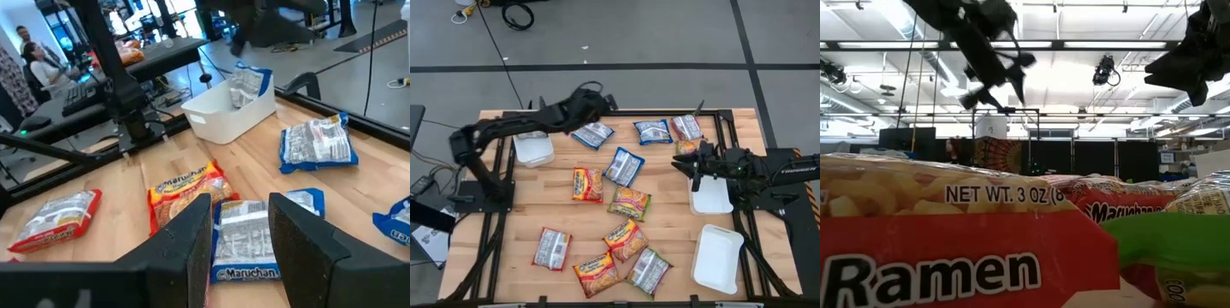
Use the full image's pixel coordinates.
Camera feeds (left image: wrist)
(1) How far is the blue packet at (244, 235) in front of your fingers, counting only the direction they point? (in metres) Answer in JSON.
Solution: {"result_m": 0.17}
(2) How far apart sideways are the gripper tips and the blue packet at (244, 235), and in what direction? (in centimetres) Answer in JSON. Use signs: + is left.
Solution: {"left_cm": -2}
